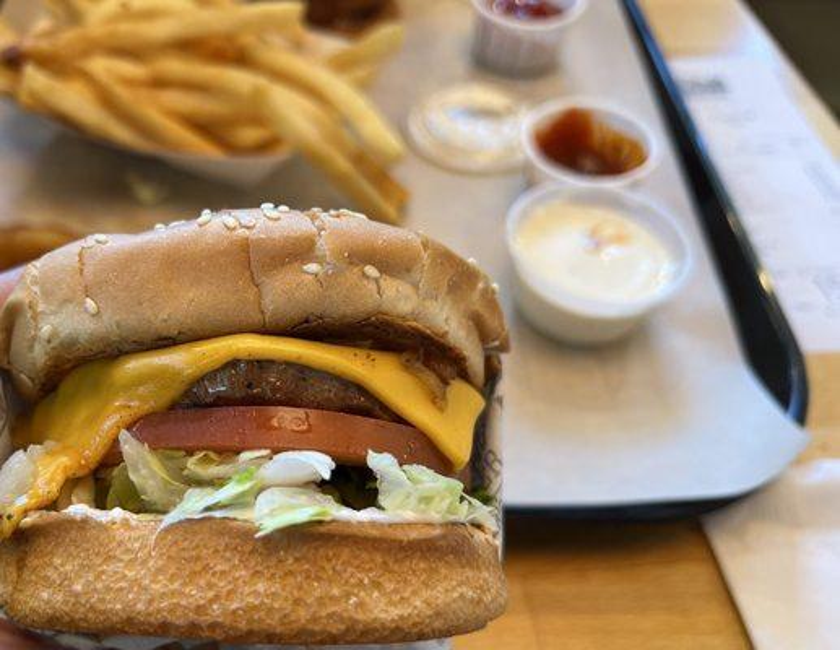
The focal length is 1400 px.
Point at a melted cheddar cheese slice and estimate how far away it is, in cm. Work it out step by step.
Position in the image: (181, 368)
Edge pixels: (18, 426), (476, 390)
Apparent size = sqrt((476 - 18)^2 + (426 - 390)^2) = 459 px
True size: about 9.3 cm
Depth = focal length * true size / apparent size = 1400 * 9.3 / 459 = 28.4 cm
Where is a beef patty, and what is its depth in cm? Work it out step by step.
Position in the image: (283, 390)
Edge pixels: (195, 382), (402, 420)
Apparent size = sqrt((402 - 195)^2 + (420 - 382)^2) = 210 px
True size: about 4.3 cm
Depth = focal length * true size / apparent size = 1400 * 4.3 / 210 = 28.7 cm
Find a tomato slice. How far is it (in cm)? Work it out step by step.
Position in the image: (285, 433)
Edge pixels: (135, 426), (434, 446)
Apparent size = sqrt((434 - 135)^2 + (446 - 426)^2) = 300 px
True size: about 6.1 cm
Depth = focal length * true size / apparent size = 1400 * 6.1 / 300 = 28.5 cm
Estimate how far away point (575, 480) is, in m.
0.40
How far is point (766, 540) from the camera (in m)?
0.40
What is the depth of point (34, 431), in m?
0.30
